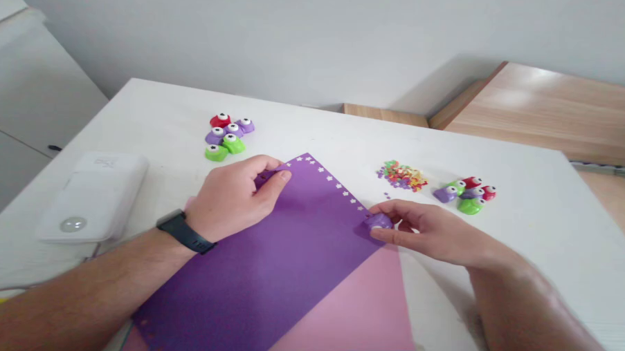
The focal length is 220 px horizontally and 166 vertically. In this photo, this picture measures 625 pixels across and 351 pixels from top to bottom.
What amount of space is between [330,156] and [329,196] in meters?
0.140

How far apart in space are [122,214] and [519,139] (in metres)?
1.374

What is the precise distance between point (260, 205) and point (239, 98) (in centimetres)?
33.8

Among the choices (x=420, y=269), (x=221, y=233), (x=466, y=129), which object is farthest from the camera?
(x=466, y=129)

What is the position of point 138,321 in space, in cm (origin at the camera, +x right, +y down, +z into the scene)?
(-17.4, 19.3, 19.4)

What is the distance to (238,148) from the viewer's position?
34.1 centimetres

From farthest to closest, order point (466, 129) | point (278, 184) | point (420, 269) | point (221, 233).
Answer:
point (466, 129)
point (420, 269)
point (278, 184)
point (221, 233)

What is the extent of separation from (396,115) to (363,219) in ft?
2.853

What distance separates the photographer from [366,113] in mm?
974

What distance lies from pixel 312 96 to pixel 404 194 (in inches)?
30.16

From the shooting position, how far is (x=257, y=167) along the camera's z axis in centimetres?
22.8

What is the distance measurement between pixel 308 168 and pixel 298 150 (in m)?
0.128

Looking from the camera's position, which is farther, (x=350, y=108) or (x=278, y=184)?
(x=350, y=108)

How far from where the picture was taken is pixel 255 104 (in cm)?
44.2

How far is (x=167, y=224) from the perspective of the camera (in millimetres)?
181

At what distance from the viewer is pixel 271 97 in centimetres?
93.6

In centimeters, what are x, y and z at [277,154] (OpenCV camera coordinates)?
(-6.0, -4.7, 37.1)

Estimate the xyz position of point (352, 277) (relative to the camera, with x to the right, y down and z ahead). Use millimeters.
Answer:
(52, 173, 265)

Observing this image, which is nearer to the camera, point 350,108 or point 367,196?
point 367,196

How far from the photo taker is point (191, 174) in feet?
1.003

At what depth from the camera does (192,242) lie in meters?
0.184

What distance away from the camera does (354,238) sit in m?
0.295

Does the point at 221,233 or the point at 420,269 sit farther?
the point at 420,269
